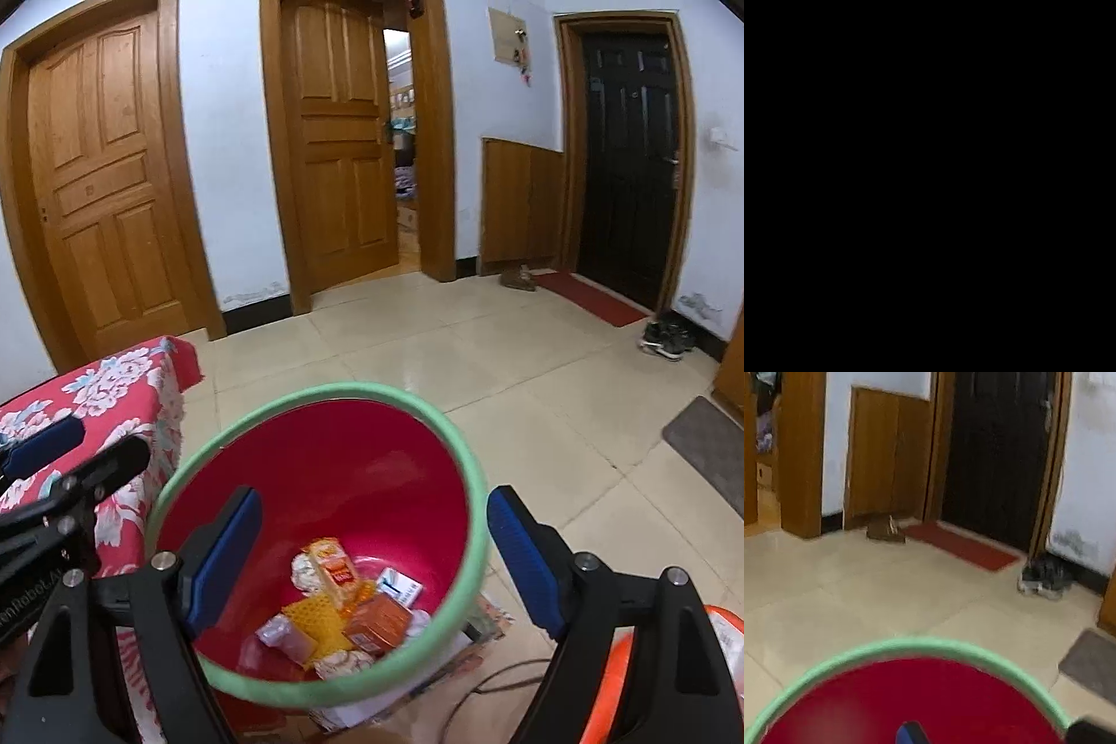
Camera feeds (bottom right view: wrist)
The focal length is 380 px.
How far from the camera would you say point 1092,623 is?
1710mm

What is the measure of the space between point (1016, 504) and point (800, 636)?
1.72 meters

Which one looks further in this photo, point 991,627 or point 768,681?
point 991,627

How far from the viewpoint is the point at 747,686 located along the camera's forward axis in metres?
0.90

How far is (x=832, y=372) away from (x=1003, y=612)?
1.45 metres

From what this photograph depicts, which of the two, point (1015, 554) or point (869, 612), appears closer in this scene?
point (869, 612)

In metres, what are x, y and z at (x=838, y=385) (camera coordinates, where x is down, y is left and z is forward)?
(-0.947, 0.419, 1.856)

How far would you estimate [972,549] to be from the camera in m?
2.32

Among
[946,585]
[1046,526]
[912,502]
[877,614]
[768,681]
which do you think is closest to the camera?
[768,681]

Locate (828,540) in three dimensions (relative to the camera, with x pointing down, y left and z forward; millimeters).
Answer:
(-105, 558, 2050)

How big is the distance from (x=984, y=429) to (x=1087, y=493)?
81.9cm

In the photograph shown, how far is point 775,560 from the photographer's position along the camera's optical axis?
169.8cm

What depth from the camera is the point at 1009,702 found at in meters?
0.28

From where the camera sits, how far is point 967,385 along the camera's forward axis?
2.44 meters

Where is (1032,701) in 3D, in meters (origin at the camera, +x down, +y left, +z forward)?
(0.103, -0.084, 0.270)

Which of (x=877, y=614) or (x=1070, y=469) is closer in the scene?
(x=877, y=614)

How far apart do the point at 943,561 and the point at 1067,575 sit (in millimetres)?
733

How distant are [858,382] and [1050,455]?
1151 mm

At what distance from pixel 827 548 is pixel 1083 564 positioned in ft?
4.83

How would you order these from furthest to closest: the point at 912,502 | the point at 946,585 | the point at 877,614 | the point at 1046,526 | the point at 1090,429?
the point at 912,502 > the point at 1046,526 > the point at 1090,429 > the point at 946,585 > the point at 877,614

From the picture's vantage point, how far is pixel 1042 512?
7.295 feet

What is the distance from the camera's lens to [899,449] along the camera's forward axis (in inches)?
92.43

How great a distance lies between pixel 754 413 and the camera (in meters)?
1.95
